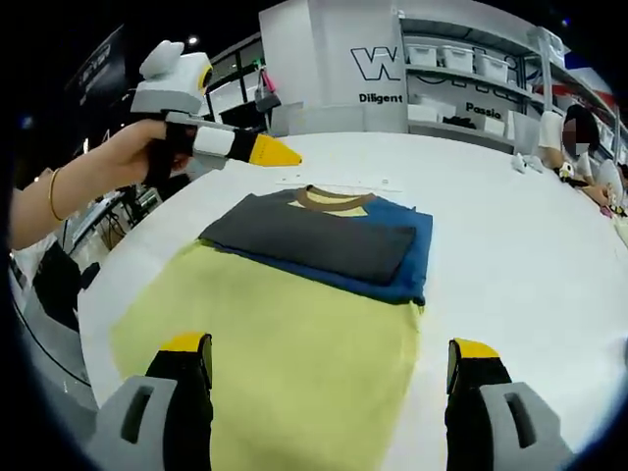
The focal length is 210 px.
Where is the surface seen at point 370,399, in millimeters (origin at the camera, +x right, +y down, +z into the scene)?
(33, 112, 119)

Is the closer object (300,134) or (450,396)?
(450,396)

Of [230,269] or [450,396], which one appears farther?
[230,269]

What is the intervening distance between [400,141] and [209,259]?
2.338ft

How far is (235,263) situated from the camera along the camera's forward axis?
0.254 m

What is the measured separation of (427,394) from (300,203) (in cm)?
32.1

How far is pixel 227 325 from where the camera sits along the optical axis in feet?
0.601

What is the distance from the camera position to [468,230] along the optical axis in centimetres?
24.4

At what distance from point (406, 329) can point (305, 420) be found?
0.112m

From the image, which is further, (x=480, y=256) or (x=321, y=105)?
(x=321, y=105)

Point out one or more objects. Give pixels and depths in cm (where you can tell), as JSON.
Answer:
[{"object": "yellow template", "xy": [275, 363], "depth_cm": 15.0}, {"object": "white table", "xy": [510, 255]}]

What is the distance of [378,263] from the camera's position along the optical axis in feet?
0.699

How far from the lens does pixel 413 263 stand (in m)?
0.200

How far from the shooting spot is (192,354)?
74mm

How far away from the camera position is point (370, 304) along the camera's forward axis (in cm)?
18.5

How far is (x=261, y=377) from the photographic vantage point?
0.141 m

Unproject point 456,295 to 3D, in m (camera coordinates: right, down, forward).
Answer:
(0.131, 0.050, 0.173)

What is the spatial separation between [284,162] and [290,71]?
261.2 cm
